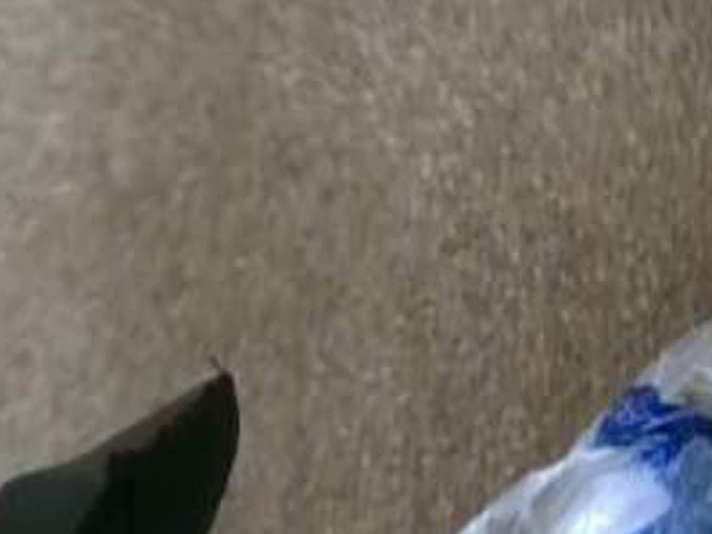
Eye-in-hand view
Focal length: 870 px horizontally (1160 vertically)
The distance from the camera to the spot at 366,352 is 0.178 m.
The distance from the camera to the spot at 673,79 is 0.162 m.
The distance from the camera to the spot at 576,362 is 0.162 m.
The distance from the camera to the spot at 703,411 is 0.115 m.
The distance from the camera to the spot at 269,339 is 0.186 m.
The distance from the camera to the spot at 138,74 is 0.205 m.
